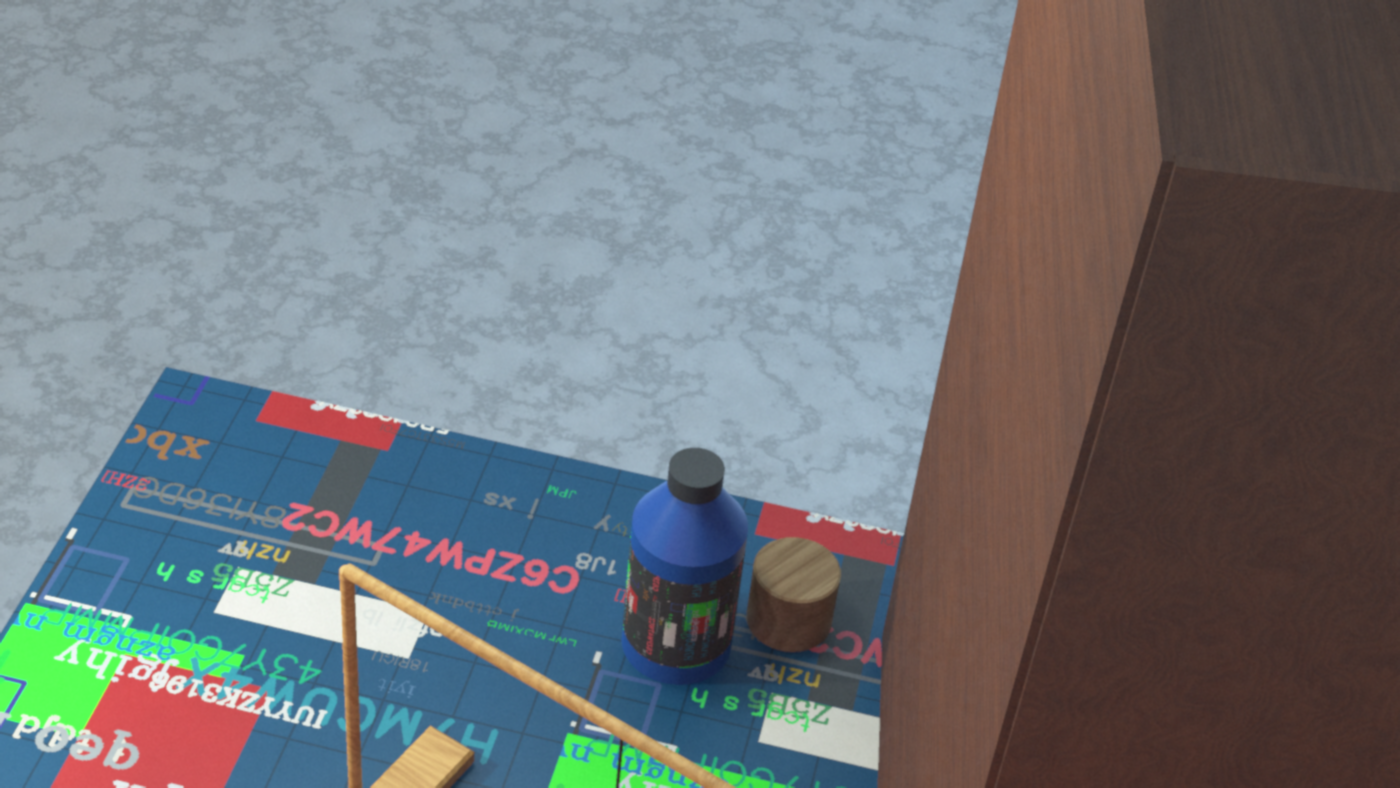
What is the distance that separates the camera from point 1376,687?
0.745 meters

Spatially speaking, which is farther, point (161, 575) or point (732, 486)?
point (732, 486)

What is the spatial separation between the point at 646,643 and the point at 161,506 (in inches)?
12.23

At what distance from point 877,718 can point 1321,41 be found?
2.155 feet

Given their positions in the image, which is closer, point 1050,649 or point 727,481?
point 1050,649

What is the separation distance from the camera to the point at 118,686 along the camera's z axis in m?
1.215

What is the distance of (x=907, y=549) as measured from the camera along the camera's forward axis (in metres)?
1.198

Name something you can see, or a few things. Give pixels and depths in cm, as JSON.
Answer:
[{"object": "bottle", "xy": [684, 572], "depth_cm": 118.4}]

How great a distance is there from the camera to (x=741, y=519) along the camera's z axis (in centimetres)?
120.0

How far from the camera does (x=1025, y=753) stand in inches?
30.91

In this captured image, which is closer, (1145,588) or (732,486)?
(1145,588)

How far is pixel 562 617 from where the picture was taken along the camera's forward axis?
127.8cm

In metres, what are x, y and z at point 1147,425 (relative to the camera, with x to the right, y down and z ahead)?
(0.136, 0.010, 0.673)

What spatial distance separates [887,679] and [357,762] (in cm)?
30.4

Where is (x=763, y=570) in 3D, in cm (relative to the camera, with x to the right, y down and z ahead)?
(3.6, 10.0, 125.6)

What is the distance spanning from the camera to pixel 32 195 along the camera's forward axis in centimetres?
287.2

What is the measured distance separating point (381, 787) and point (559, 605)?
0.555 feet

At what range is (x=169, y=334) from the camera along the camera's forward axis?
2.702 metres
